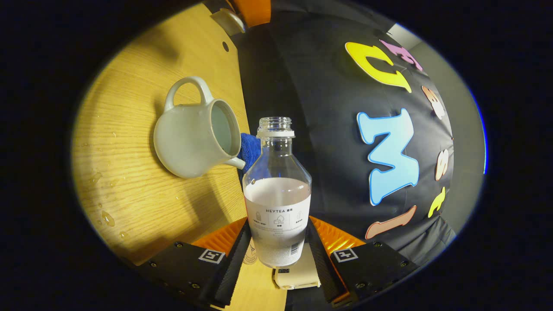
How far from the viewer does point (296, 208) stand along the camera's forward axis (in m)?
0.099

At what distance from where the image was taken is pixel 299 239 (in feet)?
0.364

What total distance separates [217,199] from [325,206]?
0.338 m

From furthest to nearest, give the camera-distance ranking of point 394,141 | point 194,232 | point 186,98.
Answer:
point 394,141
point 186,98
point 194,232

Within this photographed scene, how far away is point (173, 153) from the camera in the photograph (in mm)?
84

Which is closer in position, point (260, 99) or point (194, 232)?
point (194, 232)

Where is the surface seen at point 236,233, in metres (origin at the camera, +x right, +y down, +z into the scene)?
(-0.037, 0.075, 0.101)

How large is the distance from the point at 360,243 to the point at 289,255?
0.075 meters

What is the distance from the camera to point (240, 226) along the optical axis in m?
0.114

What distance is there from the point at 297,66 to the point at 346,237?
49.7 centimetres

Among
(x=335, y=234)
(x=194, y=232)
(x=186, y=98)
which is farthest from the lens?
(x=186, y=98)

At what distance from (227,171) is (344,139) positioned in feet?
1.085

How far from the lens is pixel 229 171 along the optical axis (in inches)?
9.80

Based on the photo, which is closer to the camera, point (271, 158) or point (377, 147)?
point (271, 158)

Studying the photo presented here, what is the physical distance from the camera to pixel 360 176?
0.374 meters

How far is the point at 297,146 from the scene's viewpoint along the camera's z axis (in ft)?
1.253

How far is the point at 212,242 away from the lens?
8.1cm

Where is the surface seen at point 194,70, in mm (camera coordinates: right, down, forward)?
(-154, -188, 165)

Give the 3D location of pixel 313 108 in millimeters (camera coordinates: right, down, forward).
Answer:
(104, -169, 363)

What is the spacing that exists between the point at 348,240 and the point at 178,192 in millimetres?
175

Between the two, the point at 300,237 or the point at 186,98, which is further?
the point at 186,98

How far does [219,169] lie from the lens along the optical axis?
0.220 metres

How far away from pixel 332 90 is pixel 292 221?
420 millimetres
